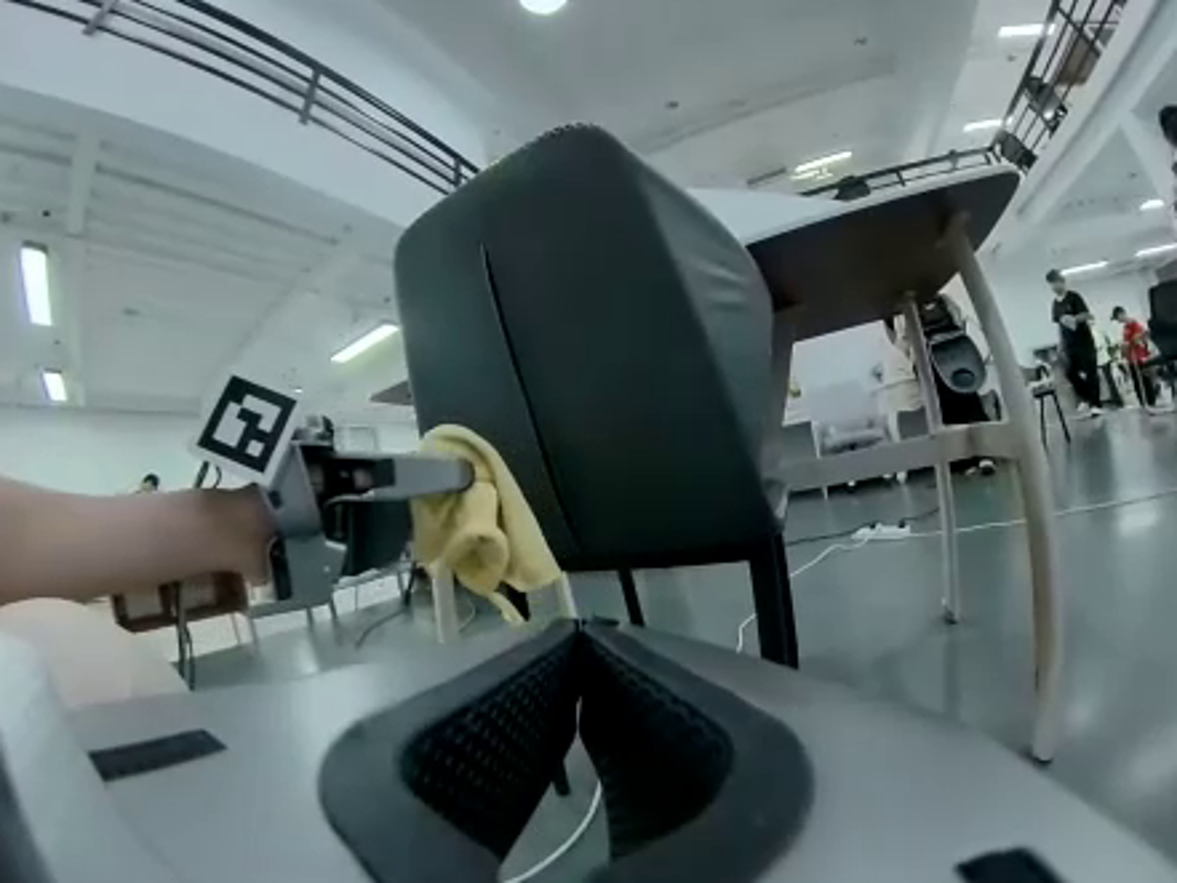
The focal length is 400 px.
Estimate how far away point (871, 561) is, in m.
1.218
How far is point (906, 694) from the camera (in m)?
0.505
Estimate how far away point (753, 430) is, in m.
0.315
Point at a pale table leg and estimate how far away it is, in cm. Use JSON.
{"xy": [914, 324], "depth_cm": 69.9}
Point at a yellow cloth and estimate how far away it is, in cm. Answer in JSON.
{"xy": [487, 534], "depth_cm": 28.3}
